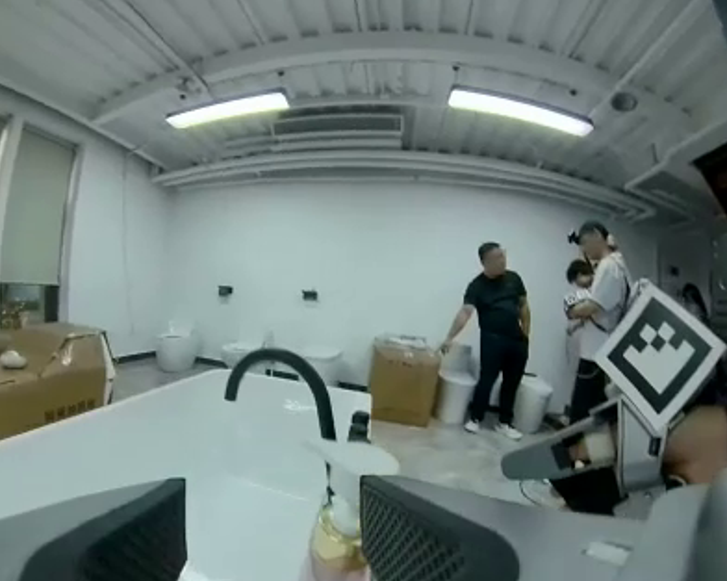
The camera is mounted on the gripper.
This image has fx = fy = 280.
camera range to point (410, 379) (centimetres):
244
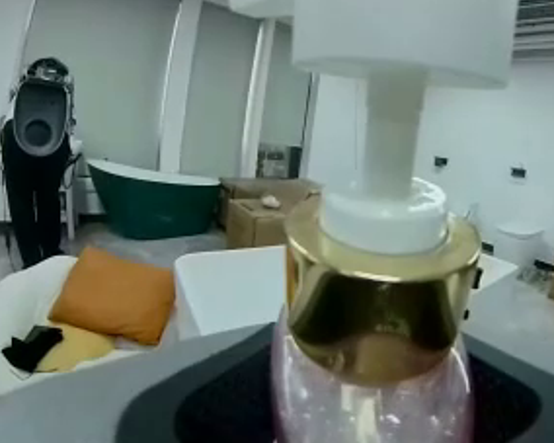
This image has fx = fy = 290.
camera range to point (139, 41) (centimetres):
284
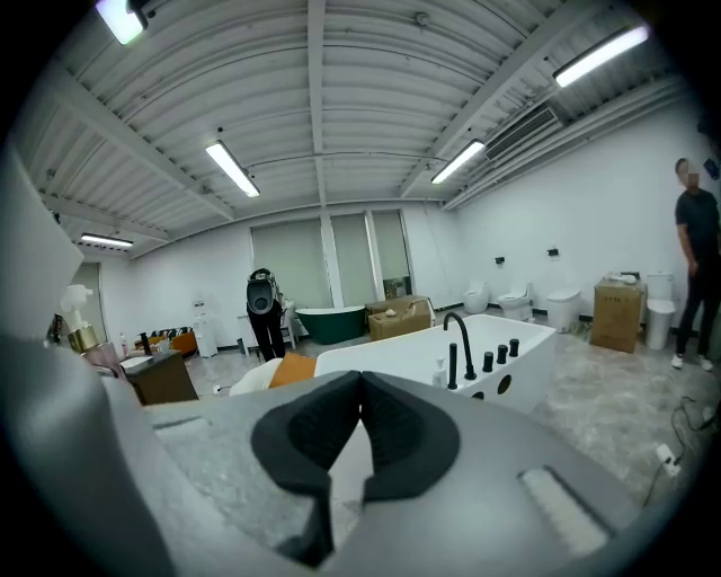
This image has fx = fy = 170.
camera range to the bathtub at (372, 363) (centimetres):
118
